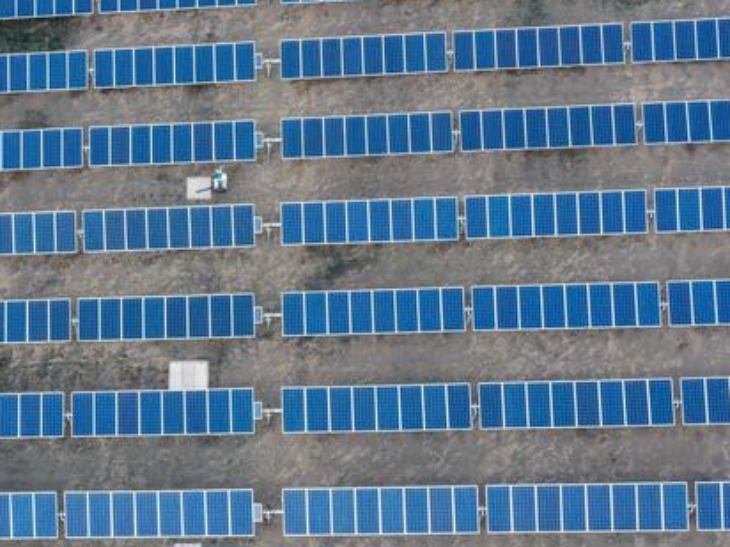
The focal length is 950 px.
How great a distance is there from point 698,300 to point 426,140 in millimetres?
11387

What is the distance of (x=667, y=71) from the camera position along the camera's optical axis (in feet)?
122

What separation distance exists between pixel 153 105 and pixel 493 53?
526 inches

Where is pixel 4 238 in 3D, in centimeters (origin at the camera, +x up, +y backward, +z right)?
(135, -3509, -1373)

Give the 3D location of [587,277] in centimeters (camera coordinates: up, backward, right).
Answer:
(-11, -3594, 814)

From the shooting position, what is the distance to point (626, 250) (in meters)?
36.1

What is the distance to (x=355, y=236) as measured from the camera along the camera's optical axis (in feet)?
116

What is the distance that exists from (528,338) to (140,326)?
14.3 meters

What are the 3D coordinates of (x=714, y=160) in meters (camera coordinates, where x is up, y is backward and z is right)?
(4.25, -36.71, 12.98)

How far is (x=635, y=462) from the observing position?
35.1 meters

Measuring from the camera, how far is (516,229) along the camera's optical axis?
35.7 m

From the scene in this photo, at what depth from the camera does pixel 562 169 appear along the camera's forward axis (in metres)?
36.5

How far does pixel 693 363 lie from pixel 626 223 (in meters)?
5.57

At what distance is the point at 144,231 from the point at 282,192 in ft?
17.9

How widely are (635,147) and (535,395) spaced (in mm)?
10125

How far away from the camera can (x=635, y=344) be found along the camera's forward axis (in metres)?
35.6

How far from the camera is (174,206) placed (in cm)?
3566

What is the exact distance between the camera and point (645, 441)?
3519 cm
